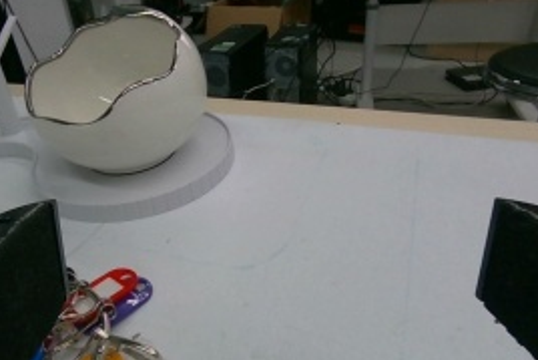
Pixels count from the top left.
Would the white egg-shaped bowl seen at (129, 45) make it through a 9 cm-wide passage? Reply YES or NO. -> NO
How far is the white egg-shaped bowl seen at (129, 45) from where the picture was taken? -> I'd estimate 0.355 m.
